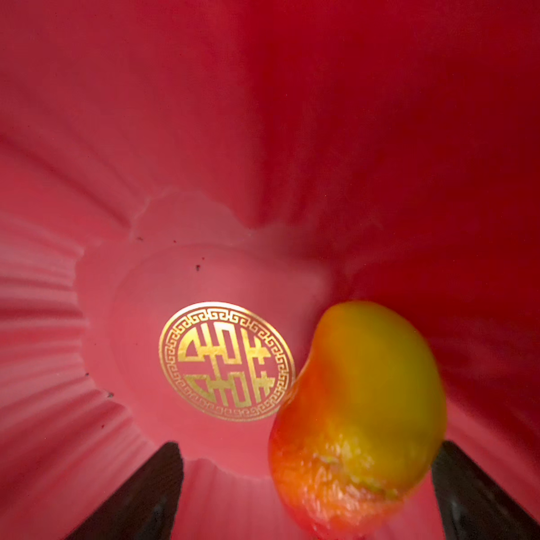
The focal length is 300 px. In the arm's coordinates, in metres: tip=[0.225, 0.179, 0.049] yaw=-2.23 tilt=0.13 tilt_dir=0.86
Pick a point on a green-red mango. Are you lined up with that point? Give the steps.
Green-red mango: pixel (356, 397)
Spot straight below the gripper: (310, 454)
Offset right in the image ~ 0.013 m
Offset up in the image ~ 0.025 m
Image right, in the arm's axes = (cos(yaw), sin(yaw)) = (cos(-2.23), sin(-2.23)) = (-0.612, -0.790)
Image up, in the arm's axes = (-sin(yaw), cos(yaw)) = (0.790, -0.612)
Move = offset right * image right + offset up * image up = 0.013 * (-0.612, -0.790) + 0.025 * (0.790, -0.612) = (0.012, -0.026) m
Target = tip + move = (0.225, 0.179) + (0.012, -0.026) = (0.237, 0.153) m
Length of the move = sqrt(0.012**2 + (-0.026)**2) = 0.029 m
Lined up (within 0.02 m)? 0.029 >= 0.02, so no
